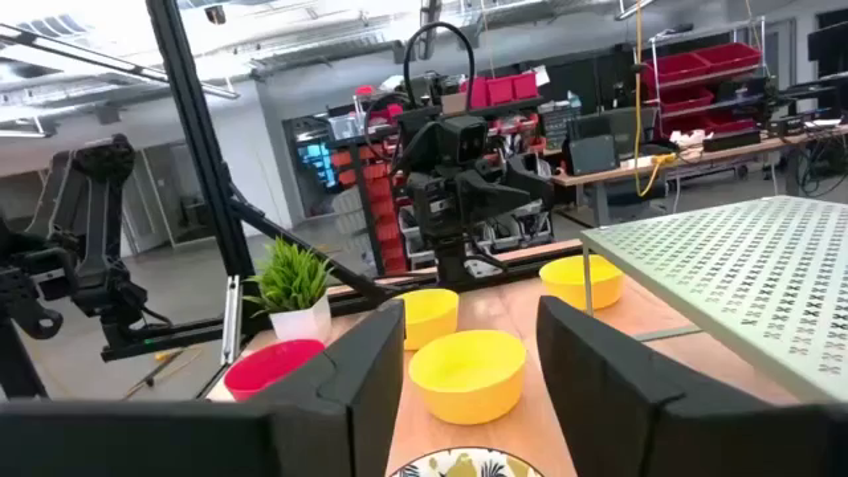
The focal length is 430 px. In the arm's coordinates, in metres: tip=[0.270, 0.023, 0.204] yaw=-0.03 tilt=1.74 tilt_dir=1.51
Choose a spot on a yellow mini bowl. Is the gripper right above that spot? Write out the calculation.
Yellow mini bowl: at (467, 369)
Spot straight below the gripper: below the picture
Error right in the picture ≈ -0.006 m
Error up in the picture ≈ 0.329 m
Picture right, in the arm's axes = (cos(yaw), sin(yaw)) = (cos(-0.03), sin(-0.03)) = (1.000, -0.030)
Picture up, in the arm's axes = (-sin(yaw), cos(yaw)) = (0.030, 1.000)
Move = error right × picture right + error up × picture up = -0.006 × (1.000, -0.030) + 0.329 × (0.030, 1.000) = (0.004, 0.329) m
New position = tip + move = (0.270, 0.023) + (0.004, 0.329) = (0.274, 0.352) m
Length of the move = √(0.004² + 0.329²) = 0.329 m
Lined up (within 0.02 m)? 0.329 ≥ 0.02, so no
